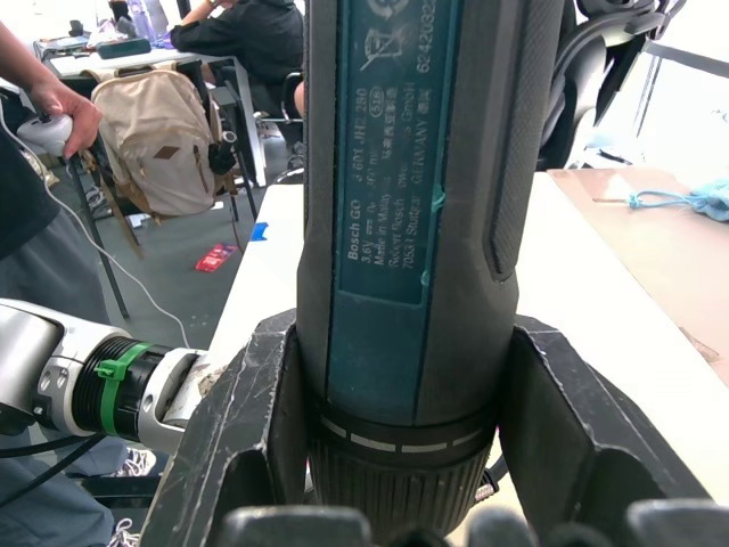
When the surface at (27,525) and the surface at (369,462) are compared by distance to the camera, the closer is the surface at (369,462).
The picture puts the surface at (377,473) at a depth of 76 mm.
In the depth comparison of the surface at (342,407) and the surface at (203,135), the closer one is the surface at (342,407).
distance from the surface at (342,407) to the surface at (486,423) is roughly 26 mm
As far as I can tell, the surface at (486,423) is 79 mm from the camera.
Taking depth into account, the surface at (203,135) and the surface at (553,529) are 1310 mm apart.
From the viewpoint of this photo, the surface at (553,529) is 61 mm away.
